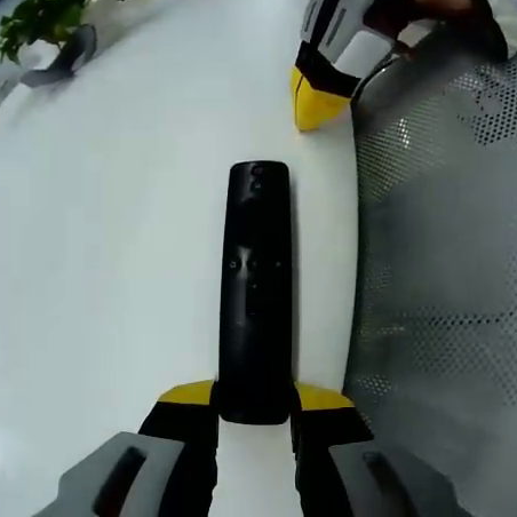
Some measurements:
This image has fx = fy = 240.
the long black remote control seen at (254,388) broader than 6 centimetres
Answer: No
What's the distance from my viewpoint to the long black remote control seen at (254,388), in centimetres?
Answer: 9.8 centimetres
